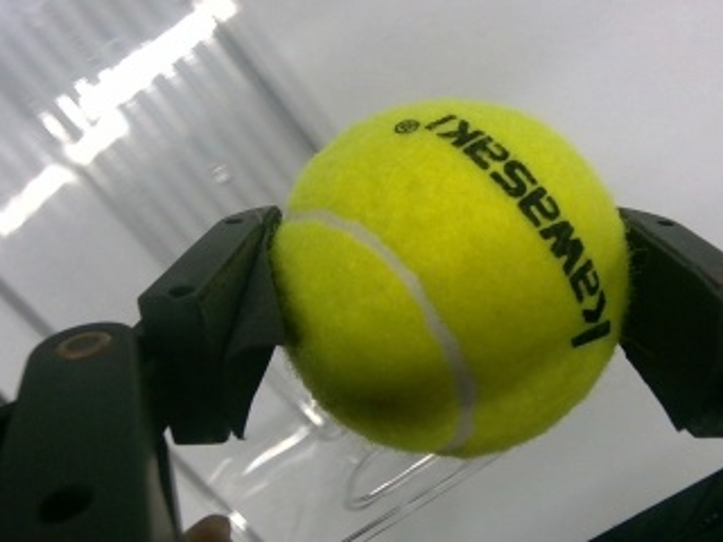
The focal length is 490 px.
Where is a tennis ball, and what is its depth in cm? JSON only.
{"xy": [448, 256], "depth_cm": 7.5}
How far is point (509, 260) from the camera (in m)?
0.076
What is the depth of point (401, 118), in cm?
9.1
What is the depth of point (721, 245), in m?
0.213
